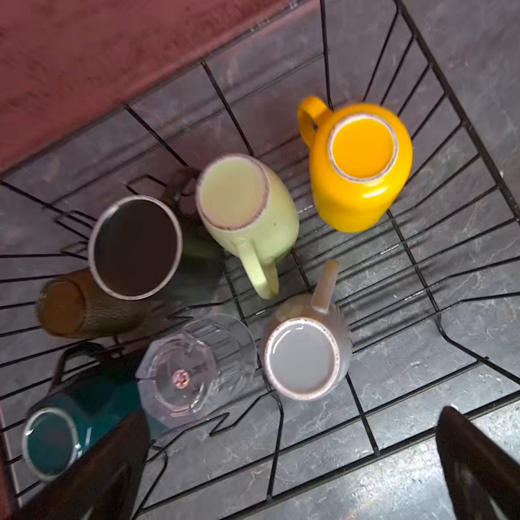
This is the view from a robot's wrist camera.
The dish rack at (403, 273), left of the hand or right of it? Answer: I'd say right.
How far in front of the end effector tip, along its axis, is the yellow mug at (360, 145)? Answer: About 17.0 centimetres, forward only.
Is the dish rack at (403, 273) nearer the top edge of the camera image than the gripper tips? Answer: Yes.
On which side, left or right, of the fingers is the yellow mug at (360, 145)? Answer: Right, judging by the image.
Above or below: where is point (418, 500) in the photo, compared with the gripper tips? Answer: Point (418, 500) appears below the gripper tips in the photo.
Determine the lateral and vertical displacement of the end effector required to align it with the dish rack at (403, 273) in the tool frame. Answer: Shift 12.5 centimetres to the right and 7.4 centimetres down.
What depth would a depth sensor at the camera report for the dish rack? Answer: The depth is 32.6 centimetres.
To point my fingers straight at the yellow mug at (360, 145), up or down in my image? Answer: Nudge it up.
